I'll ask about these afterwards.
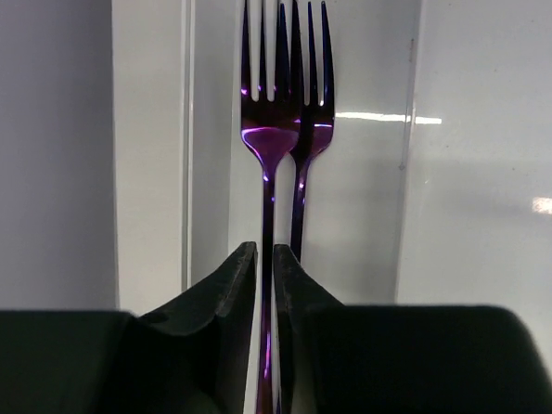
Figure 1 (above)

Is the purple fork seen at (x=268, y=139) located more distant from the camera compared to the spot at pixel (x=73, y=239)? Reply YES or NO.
NO
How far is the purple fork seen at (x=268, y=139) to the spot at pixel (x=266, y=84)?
It comes to 23 millimeters.
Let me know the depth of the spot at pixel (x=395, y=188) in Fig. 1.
Its depth is about 152 millimeters.
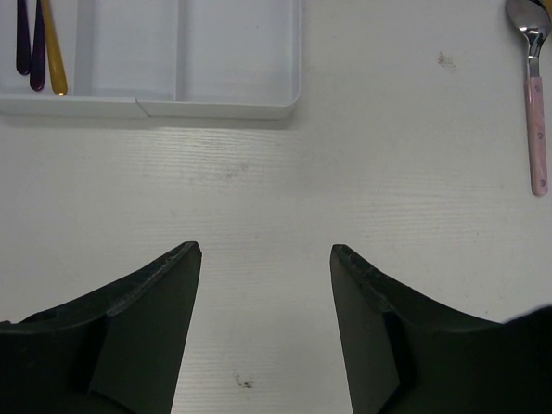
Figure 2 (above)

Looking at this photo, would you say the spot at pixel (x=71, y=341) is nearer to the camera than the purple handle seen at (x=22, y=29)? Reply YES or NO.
YES
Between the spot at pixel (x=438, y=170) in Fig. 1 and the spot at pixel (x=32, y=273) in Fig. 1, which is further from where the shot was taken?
The farther one is the spot at pixel (x=32, y=273) in Fig. 1.
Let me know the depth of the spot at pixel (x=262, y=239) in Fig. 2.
About 325 millimeters.
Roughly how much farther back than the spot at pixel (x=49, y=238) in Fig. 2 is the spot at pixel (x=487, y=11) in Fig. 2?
48 millimeters farther.
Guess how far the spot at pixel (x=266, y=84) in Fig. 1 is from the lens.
156 millimeters, roughly.
